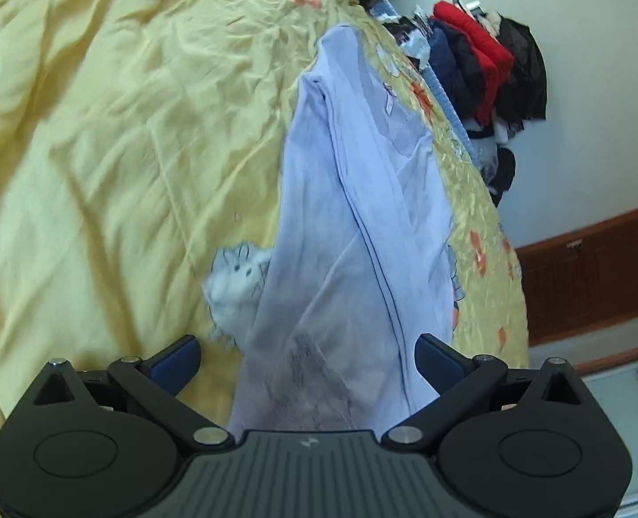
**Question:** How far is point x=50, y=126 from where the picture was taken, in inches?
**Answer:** approximately 4.1 inches

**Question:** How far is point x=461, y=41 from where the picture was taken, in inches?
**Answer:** approximately 50.6 inches

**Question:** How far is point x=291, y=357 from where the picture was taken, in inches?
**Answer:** approximately 7.0 inches

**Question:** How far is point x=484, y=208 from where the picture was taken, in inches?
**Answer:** approximately 31.0 inches

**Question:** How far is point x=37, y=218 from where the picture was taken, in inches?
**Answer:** approximately 3.7 inches

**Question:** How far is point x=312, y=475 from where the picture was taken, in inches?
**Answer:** approximately 2.0 inches

